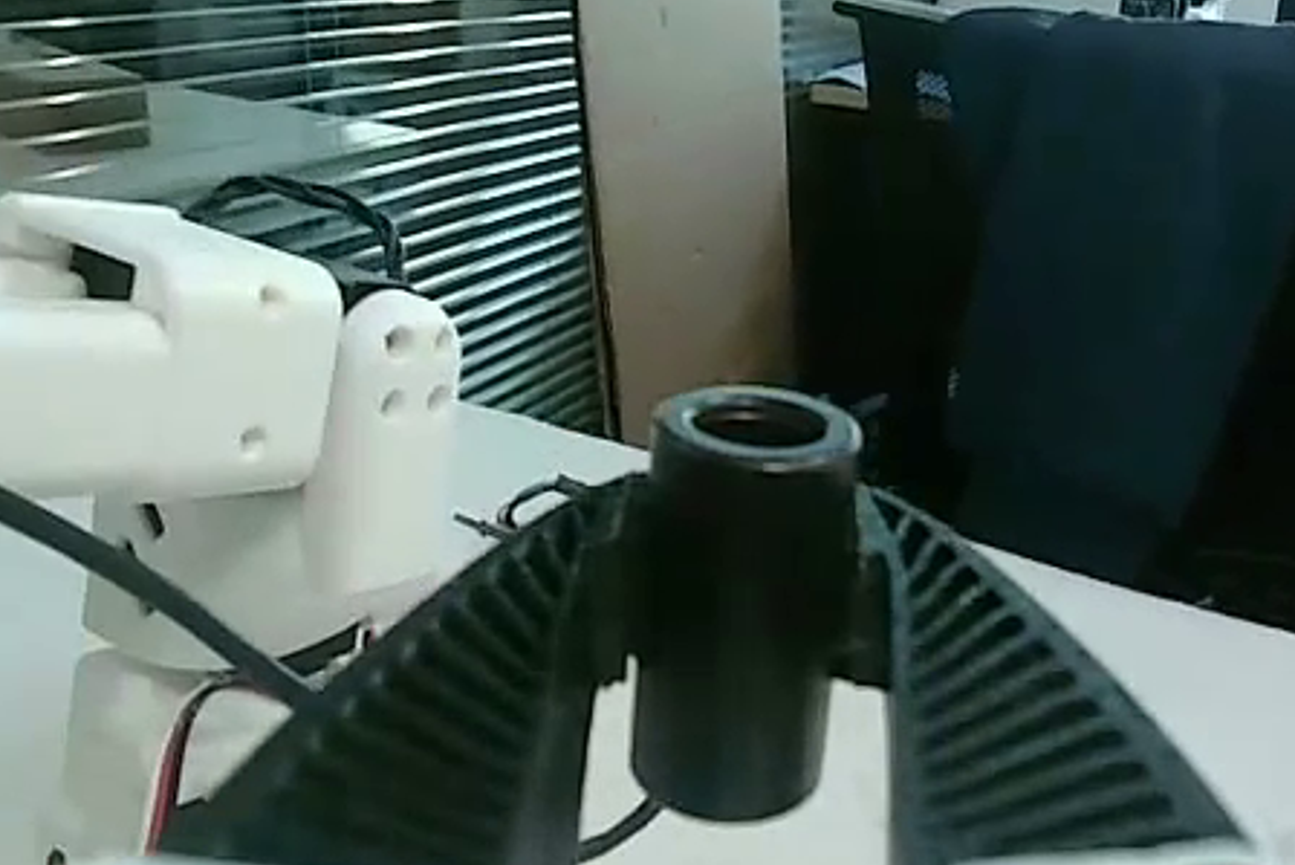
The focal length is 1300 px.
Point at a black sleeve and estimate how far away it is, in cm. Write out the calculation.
Location: (747, 591)
Opposite edges: (629, 602), (858, 607)
Apparent span = √((858 − 629)² + (607 − 602)²) = 229 px
Real span ≈ 2.2 cm
Distance from the camera = focal length × real span / apparent span = 1300 × 2.2 / 229 = 12.5 cm
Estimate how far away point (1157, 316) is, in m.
0.66
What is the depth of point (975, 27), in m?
0.70
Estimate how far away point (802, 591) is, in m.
0.12
